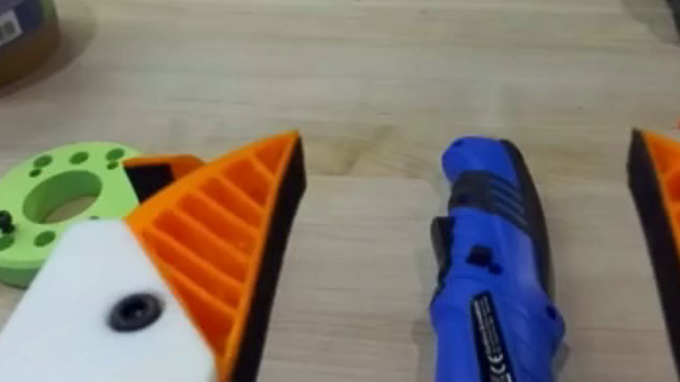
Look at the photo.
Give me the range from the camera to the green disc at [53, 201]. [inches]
The green disc at [53, 201] sits about 16 in away.
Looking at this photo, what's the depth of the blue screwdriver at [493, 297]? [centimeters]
It's 29 cm away.
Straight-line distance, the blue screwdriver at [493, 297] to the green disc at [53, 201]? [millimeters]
roughly 251 mm
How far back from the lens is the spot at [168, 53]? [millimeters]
Somewhere near 518 mm.
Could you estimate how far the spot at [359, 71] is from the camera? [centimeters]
48 cm, roughly.
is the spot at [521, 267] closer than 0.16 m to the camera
No.
